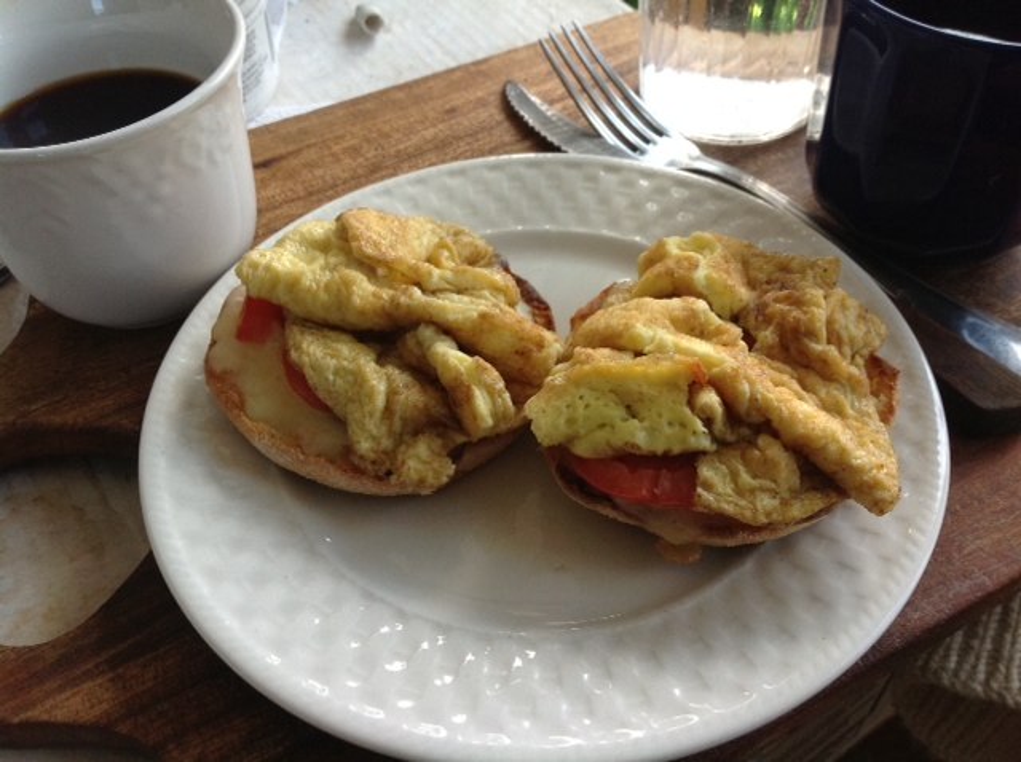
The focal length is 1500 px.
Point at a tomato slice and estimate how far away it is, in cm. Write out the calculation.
Location: (642, 479)
Edges: (571, 467), (694, 485)
Size in the image = sqrt((694 - 571)^2 + (485 - 467)^2) = 124 px
Actual size ≈ 3.0 cm
Distance = focal length * actual size / size in the image = 1500 * 3.0 / 124 = 36.3 cm
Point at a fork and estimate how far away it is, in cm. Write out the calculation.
Location: (638, 120)
Edges: (540, 43), (827, 231)
Size in the image = sqrt((827 - 540)^2 + (231 - 43)^2) = 343 px
Actual size ≈ 11.4 cm
Distance = focal length * actual size / size in the image = 1500 * 11.4 / 343 = 49.9 cm
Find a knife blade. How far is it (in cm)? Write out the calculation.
Location: (557, 126)
Edges: (504, 93), (632, 158)
Size in the image = sqrt((632 - 504)^2 + (158 - 93)^2) = 144 px
Actual size ≈ 4.8 cm
Distance = focal length * actual size / size in the image = 1500 * 4.8 / 144 = 50.0 cm
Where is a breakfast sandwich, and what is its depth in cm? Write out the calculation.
Location: (723, 399)
Edges: (525, 408), (895, 389)
Size in the image = sqrt((895 - 525)^2 + (408 - 389)^2) = 370 px
Actual size ≈ 9.1 cm
Distance = focal length * actual size / size in the image = 1500 * 9.1 / 370 = 36.9 cm
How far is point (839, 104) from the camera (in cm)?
42.8
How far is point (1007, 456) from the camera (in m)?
0.406
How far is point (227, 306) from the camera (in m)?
0.408
